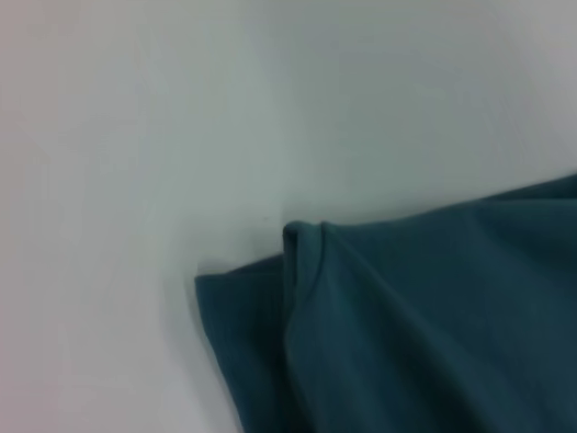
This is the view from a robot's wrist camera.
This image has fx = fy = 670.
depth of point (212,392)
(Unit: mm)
It's 204 millimetres away.

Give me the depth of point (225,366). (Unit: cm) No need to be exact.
21 centimetres from the camera.

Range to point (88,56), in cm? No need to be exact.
Approximately 24 centimetres.

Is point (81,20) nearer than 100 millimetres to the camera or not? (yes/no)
No.

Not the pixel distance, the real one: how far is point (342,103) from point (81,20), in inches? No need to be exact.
About 4 inches apart.

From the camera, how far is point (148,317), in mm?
Point (148,317) sits about 207 millimetres away.

